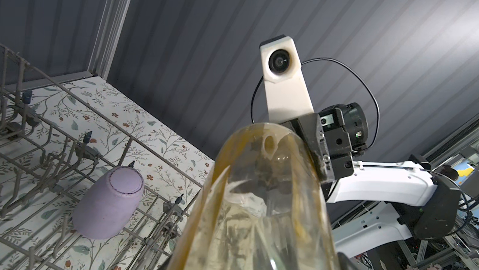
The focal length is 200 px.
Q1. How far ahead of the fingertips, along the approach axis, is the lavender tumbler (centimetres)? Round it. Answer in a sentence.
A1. The along-axis distance from the fingertips to the lavender tumbler works out to 16 cm.

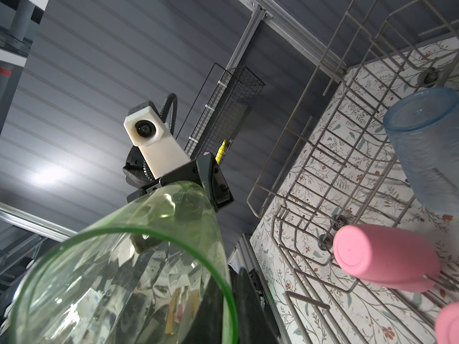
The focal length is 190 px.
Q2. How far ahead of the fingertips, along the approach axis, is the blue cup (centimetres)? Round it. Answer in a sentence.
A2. The along-axis distance from the fingertips to the blue cup works out to 14 cm.

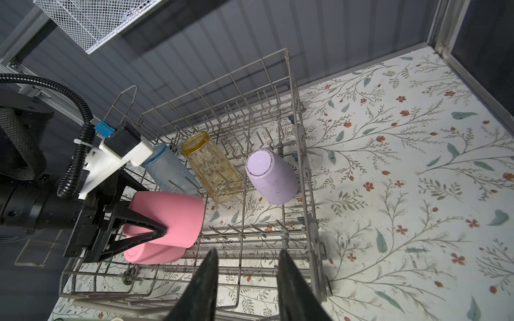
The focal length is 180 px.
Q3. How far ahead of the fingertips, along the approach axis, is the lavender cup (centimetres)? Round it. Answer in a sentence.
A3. The along-axis distance from the fingertips to the lavender cup works out to 18 cm.

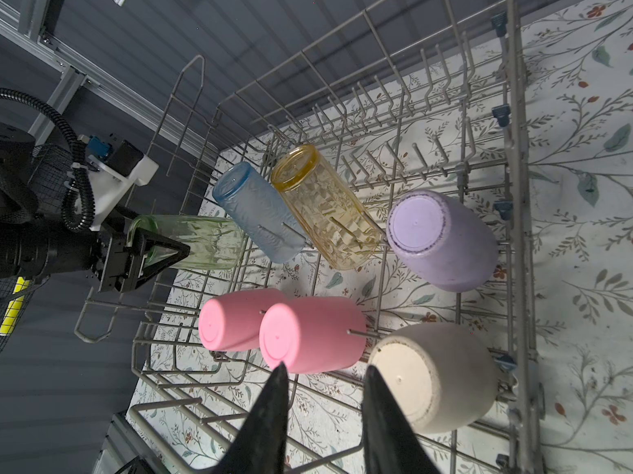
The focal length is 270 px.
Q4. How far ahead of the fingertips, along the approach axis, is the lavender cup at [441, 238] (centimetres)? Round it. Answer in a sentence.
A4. The along-axis distance from the fingertips to the lavender cup at [441, 238] works out to 11 cm.

